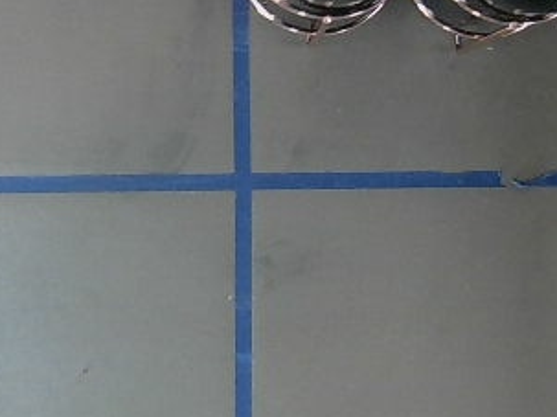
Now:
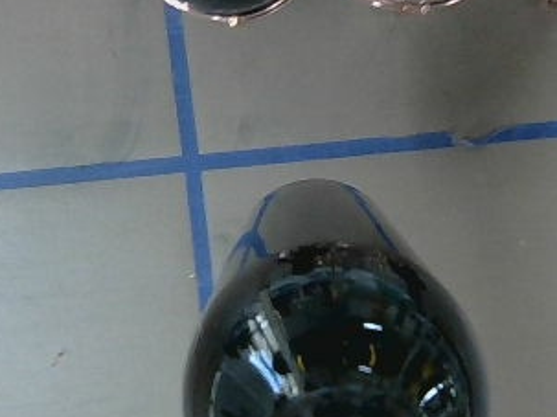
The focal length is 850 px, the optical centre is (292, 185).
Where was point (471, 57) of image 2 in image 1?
[525, 101]
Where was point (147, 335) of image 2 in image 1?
[179, 356]
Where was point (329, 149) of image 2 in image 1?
[381, 179]
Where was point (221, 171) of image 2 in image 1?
[271, 192]
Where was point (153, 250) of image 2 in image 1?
[195, 268]
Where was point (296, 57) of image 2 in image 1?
[357, 86]
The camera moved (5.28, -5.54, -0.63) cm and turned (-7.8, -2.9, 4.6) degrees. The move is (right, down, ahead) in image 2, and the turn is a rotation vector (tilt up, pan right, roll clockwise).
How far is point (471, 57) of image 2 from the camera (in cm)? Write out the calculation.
Same point in image 1: (525, 101)
Lens distortion: small
Corrected for the turn = (525, 101) rotated by (7.8, 2.9, -4.6) degrees = (566, -42)
Disparity in y = -42 - 57 = -99 px
Pixels from centre = -42 - 185 = -227 px
Depth = (focal length × move down - pixels from centre × move ahead) / disparity = (850 × (-5.54) - (-227) × (-0.63)) / (-99) = (-4709 - 143.01) / (-99) = -4852.01 / (-99) = 49.0 cm
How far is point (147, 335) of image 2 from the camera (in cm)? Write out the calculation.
Same point in image 1: (179, 356)
Lens distortion: small
Corrected for the turn = (179, 356) rotated by (7.8, 2.9, -4.6) degrees = (233, 244)
Disparity in y = 244 - 335 = -91 px
Pixels from centre = 244 - 185 = 59 px
Depth = (focal length × move down - pixels from centre × move ahead) / disparity = (850 × (-5.54) - 59 × (-0.63)) / (-91) = (-4709 - (-37.17)) / (-91) = -4671.83 / (-91) = 51.3 cm
